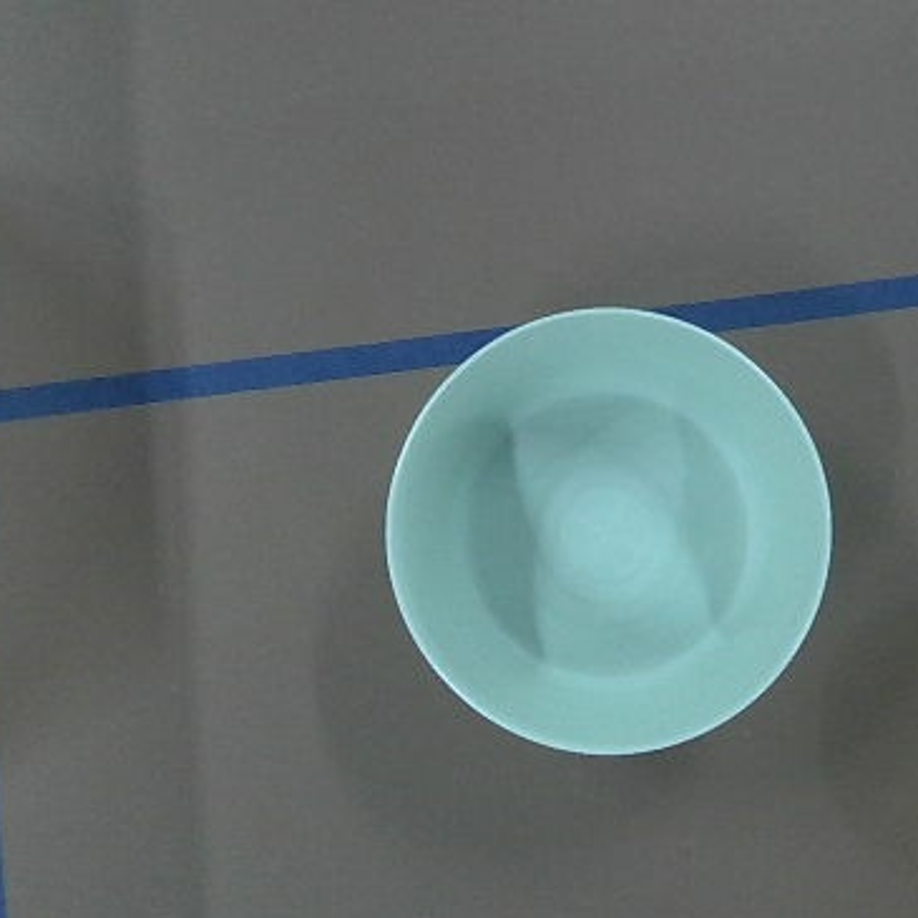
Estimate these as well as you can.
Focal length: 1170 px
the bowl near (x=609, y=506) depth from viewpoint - 35.2cm
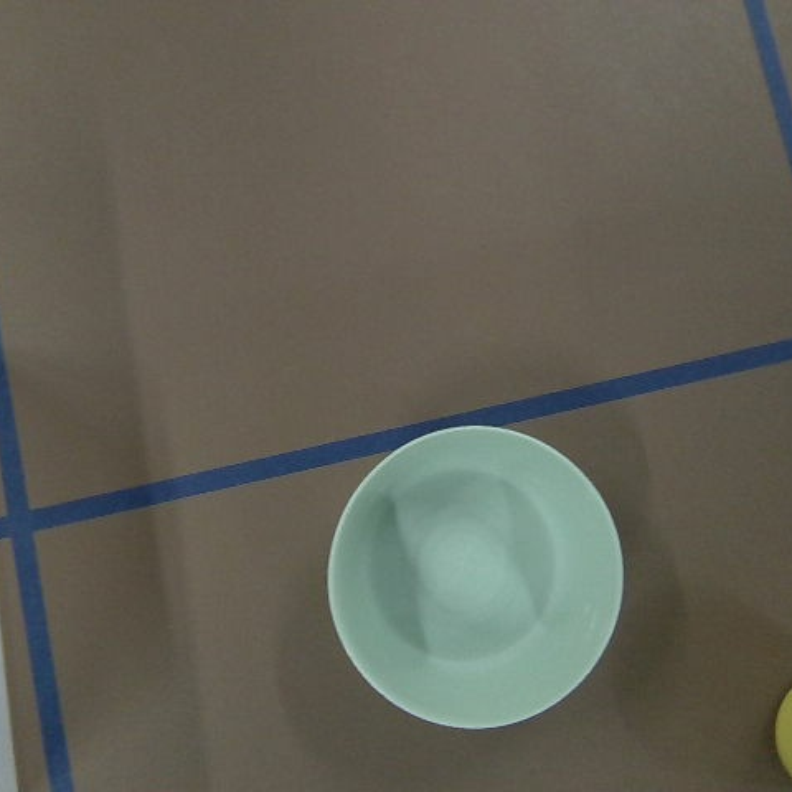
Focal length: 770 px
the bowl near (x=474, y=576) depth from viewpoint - 34.8cm
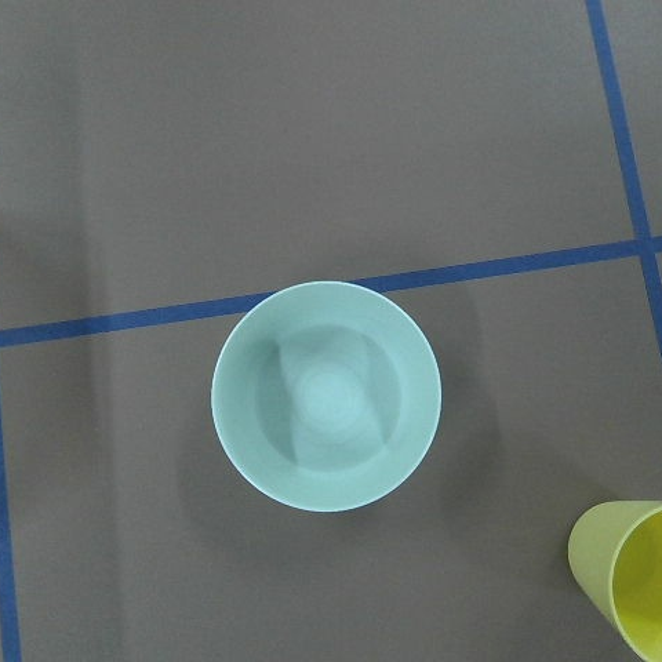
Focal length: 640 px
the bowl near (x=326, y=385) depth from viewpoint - 37.1cm
